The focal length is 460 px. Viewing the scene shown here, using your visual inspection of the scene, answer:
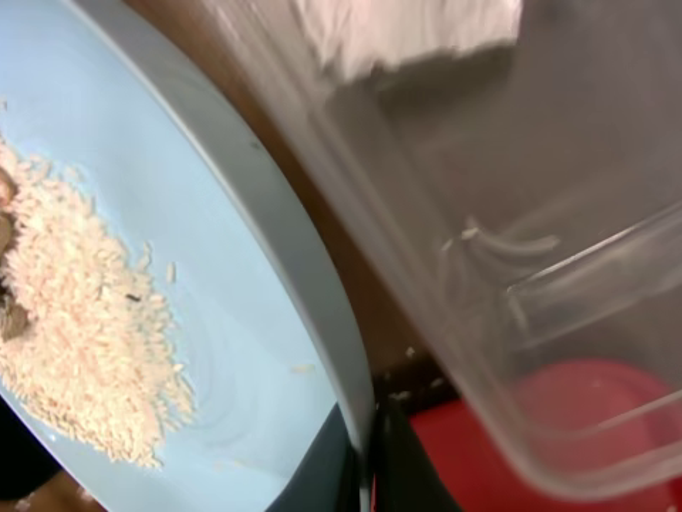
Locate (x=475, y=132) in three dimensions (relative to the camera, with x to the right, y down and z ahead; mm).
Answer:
(54, -49, 181)

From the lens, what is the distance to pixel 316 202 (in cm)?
20.0

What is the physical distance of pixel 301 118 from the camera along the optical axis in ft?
0.62

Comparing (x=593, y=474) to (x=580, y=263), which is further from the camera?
(x=593, y=474)

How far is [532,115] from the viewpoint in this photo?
0.18 m

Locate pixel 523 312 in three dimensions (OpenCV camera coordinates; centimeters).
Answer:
(8.2, 2.5, 20.2)

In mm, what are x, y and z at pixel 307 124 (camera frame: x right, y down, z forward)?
(-13, -54, 190)

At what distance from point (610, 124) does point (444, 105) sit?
65 millimetres

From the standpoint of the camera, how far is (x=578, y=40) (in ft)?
0.54

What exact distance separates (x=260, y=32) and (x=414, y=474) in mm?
172

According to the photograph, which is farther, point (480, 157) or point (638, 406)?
point (638, 406)

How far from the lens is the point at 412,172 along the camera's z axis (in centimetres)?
18.9

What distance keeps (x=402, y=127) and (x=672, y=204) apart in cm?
11.4

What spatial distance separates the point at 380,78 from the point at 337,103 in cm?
1.9

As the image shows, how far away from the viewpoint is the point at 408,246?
0.20 meters

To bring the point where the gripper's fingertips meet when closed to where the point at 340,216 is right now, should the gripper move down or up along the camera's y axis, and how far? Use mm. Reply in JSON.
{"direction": "up", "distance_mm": 51}

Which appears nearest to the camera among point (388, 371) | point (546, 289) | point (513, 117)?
point (513, 117)

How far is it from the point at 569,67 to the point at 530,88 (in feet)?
0.05

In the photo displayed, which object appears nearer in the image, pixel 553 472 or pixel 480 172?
pixel 480 172

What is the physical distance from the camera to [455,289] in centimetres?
20.4

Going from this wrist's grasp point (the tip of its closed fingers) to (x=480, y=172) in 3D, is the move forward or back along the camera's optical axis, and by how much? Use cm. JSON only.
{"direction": "forward", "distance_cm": 9.1}

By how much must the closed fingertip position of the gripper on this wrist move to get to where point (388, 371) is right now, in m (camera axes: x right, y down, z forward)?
(0.018, 0.022, 0.126)

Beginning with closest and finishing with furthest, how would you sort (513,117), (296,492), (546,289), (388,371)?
1. (296,492)
2. (513,117)
3. (546,289)
4. (388,371)

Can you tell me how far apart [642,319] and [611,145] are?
81 millimetres

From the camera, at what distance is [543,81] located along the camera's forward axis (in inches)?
6.72

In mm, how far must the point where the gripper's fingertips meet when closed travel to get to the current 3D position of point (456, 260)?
118

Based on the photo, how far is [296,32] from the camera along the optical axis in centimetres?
17.9
